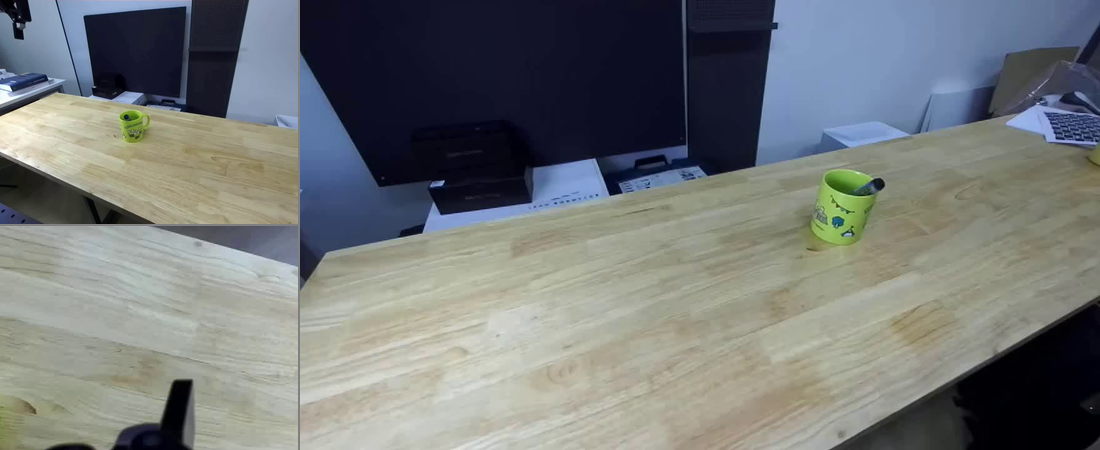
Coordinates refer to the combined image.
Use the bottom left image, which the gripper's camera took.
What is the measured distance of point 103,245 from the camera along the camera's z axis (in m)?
0.53

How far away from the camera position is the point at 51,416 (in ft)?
1.82

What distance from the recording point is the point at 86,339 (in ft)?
1.78

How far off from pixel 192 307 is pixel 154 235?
0.307 ft

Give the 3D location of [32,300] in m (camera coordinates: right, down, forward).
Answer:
(-0.127, -0.042, 0.540)

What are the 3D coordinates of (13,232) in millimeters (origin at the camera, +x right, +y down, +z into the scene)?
(-144, -115, 532)

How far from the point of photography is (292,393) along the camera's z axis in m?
0.54

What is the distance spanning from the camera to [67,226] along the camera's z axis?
52.9 cm

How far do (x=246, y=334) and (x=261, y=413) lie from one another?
10.1 centimetres

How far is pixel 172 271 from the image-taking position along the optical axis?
53.1 cm

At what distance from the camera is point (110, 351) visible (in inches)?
21.40

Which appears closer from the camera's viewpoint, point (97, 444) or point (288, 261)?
point (97, 444)

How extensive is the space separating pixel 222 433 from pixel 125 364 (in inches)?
5.77

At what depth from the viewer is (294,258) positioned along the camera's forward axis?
3.963ft

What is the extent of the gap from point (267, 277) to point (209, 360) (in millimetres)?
123

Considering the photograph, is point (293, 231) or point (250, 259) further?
point (293, 231)

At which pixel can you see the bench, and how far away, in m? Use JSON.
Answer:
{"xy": [237, 336], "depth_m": 0.537}
